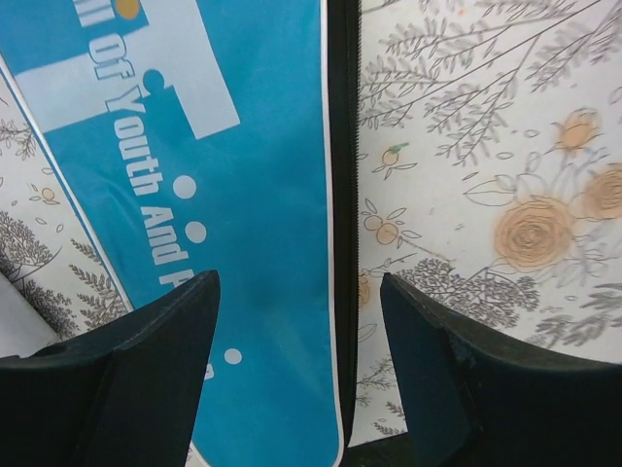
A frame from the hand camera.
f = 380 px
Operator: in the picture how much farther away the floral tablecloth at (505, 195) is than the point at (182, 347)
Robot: 3.6 in
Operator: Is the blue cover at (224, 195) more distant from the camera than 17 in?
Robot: no
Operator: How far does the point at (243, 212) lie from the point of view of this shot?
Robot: 7.7 in
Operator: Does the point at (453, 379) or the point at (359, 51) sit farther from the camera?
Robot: the point at (359, 51)
